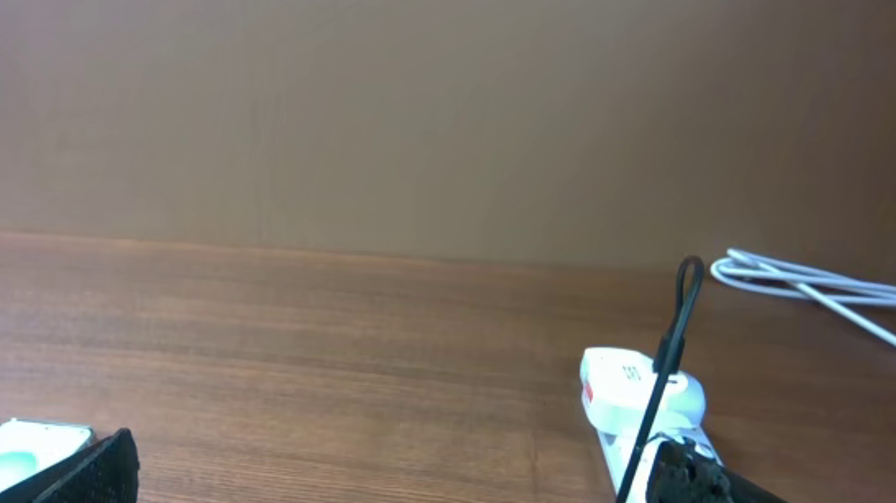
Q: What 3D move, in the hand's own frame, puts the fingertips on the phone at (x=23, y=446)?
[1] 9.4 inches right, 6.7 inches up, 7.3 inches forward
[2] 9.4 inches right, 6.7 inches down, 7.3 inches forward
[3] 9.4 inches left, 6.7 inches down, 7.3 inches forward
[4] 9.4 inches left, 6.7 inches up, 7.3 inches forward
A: 3
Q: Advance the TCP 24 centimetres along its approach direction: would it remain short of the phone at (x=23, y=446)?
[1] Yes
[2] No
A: 2
